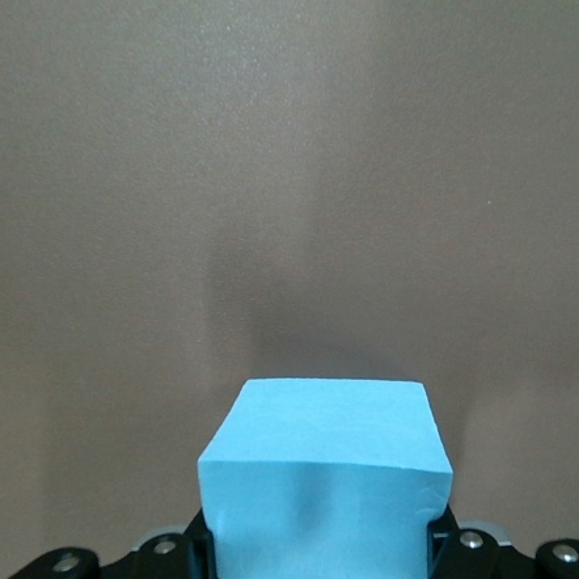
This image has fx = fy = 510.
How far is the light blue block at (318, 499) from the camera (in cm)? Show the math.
Physical size ≈ 5.8 cm
Edge pixels: (202, 499), (447, 499)
Size in the image = 447 - 202 = 245 px
Distance from the camera = focal length * physical size / size in the image = 510 * 5.8 / 245 = 12.1 cm
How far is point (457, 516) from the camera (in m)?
0.19
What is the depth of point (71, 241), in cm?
16.3
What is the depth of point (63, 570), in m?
0.10
